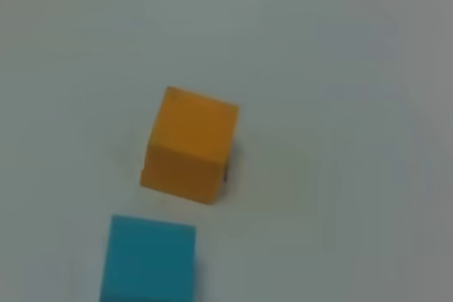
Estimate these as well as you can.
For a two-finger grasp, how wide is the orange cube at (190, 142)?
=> Roughly 4.0 cm
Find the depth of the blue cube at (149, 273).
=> Roughly 35.5 cm
